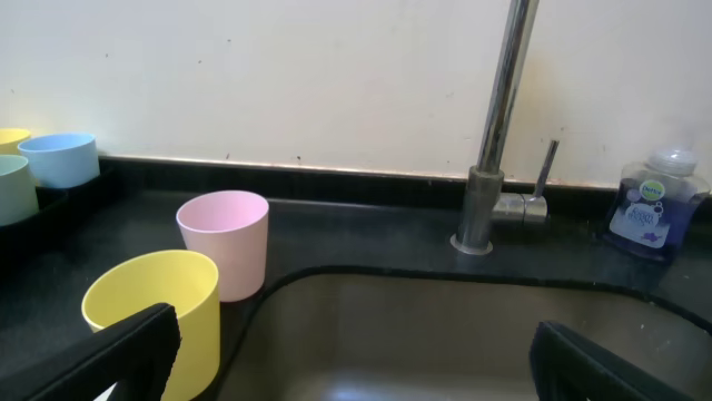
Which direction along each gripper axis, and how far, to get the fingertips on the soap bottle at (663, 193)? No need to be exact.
It's 329 mm right, 99 mm down and 287 mm forward.
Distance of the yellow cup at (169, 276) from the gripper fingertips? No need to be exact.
Estimated at 214 mm.
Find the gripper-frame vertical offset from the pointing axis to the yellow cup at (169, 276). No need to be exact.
The TCP, moving up or down in the gripper's own frame to center on the yellow cup at (169, 276), needs to go 95 mm down.
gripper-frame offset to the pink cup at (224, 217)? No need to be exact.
Using the gripper's own axes, the move from the fingertips to the pink cup at (224, 217) is 126 mm left, 96 mm down and 221 mm forward.
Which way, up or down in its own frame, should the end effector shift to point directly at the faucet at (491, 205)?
For pointing at the faucet at (491, 205), the required vertical shift in the gripper's frame is down.
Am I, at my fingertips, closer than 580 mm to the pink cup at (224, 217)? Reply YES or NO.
YES.
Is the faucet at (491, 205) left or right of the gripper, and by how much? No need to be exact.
Roughly 143 mm right.
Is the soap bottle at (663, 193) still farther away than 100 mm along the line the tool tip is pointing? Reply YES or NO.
YES.
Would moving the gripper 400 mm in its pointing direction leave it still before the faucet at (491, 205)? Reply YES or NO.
NO.
